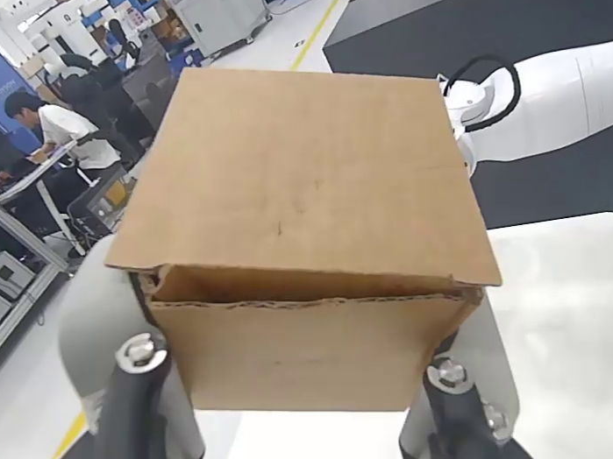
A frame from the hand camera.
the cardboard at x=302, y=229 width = 8.4 cm
